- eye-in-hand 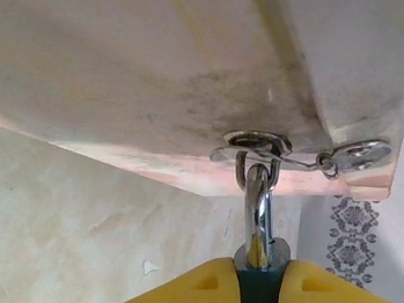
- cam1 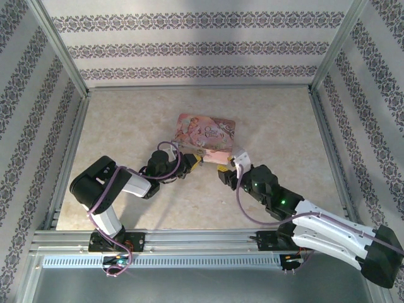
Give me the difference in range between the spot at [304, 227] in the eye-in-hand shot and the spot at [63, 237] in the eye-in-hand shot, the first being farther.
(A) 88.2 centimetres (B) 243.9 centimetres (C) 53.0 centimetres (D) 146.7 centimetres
(C) 53.0 centimetres
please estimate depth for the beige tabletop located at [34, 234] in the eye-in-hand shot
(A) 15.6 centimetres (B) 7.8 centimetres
(A) 15.6 centimetres
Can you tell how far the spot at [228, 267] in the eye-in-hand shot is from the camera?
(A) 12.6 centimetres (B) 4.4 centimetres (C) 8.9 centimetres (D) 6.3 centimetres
(C) 8.9 centimetres
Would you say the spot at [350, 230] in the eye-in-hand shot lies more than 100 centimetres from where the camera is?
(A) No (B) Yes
(A) No
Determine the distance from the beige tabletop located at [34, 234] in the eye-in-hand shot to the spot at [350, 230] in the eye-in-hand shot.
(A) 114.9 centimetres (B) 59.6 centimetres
(B) 59.6 centimetres
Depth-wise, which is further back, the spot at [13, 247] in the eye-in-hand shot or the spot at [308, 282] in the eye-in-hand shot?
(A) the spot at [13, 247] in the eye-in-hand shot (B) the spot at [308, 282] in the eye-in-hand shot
(A) the spot at [13, 247] in the eye-in-hand shot
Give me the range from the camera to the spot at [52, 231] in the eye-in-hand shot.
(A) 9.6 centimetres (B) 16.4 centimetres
(B) 16.4 centimetres
